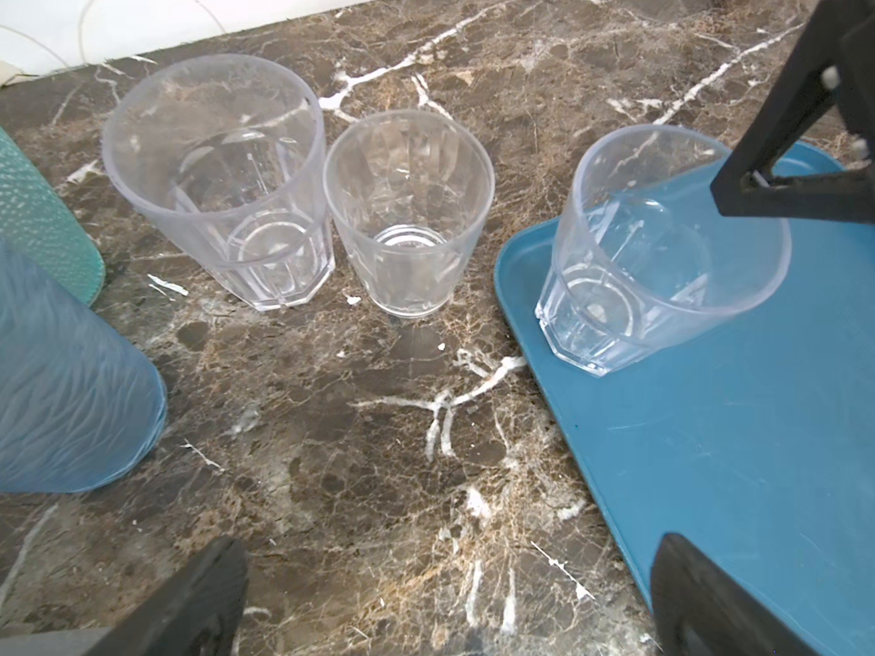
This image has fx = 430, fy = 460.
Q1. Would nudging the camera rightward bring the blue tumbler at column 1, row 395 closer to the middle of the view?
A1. No

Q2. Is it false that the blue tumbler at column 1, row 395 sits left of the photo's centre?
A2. No

